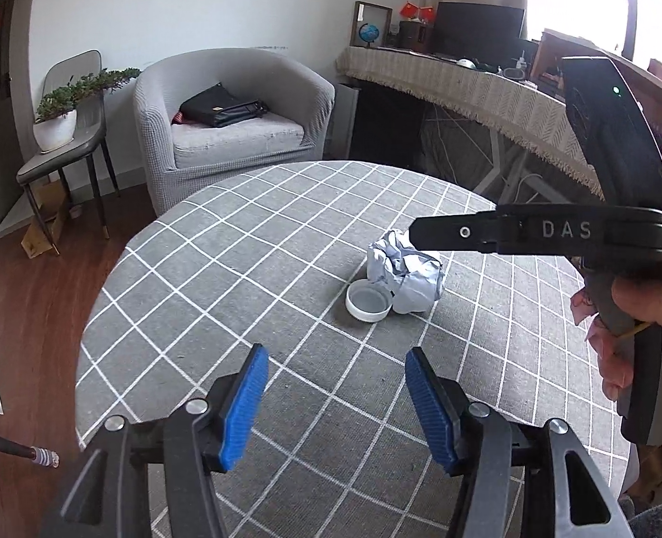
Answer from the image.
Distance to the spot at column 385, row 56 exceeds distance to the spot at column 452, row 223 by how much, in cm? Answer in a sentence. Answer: With the spot at column 452, row 223 set to zero depth, the spot at column 385, row 56 sits at 93.3 centimetres.
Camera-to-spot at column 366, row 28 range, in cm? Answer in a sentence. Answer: Measured from the camera, the spot at column 366, row 28 is 118.0 centimetres away.
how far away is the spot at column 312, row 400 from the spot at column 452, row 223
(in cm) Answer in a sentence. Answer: In the real scene, the spot at column 452, row 223 and the spot at column 312, row 400 are separated by 11.6 centimetres, point to point.
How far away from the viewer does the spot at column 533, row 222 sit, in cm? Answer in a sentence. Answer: The spot at column 533, row 222 appears at a camera distance of 8.8 centimetres.
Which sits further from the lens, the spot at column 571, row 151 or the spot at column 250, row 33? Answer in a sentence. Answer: Comparing how far the spot at column 250, row 33 and the spot at column 571, row 151 are from the camera, the farther is the spot at column 250, row 33.
